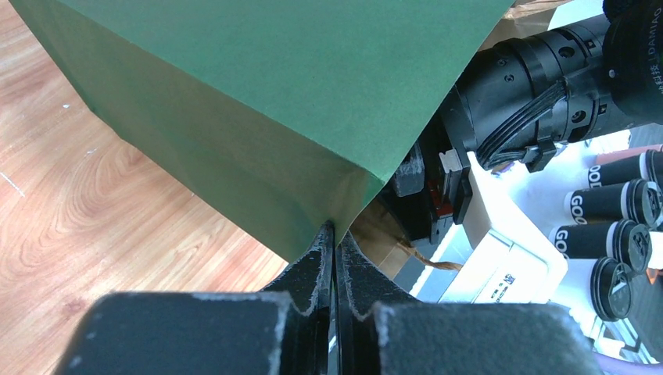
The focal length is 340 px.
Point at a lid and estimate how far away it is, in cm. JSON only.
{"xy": [611, 284], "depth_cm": 45.5}
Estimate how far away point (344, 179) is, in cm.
11.2
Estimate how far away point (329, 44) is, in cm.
12.1
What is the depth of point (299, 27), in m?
0.124
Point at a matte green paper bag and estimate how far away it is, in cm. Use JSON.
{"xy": [274, 95], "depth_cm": 11.6}
